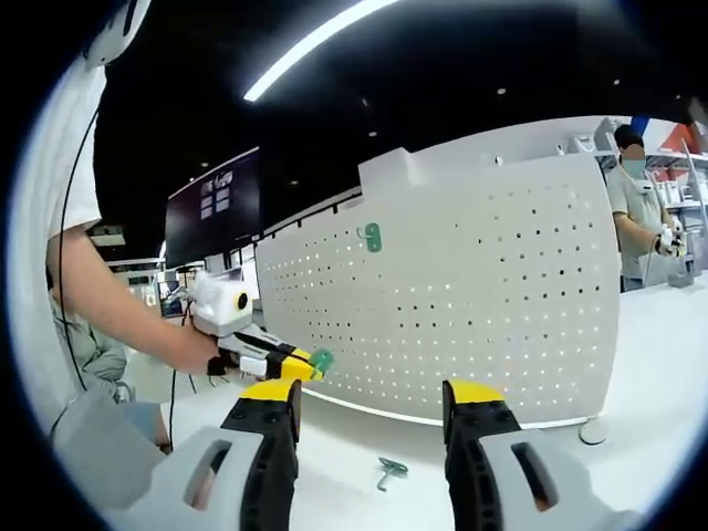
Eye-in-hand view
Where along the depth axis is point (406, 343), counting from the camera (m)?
I'd say 0.34 meters.
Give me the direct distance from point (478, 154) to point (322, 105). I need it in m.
About 1.88 meters, straight-line.
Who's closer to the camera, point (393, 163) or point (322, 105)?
Point (322, 105), I think.
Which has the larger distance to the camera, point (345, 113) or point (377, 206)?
I think point (345, 113).
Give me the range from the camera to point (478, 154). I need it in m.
It's about 2.32 meters away.
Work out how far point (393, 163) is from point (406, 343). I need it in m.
roughly 2.94 meters
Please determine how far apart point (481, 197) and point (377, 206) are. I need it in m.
It comes to 0.16 meters.
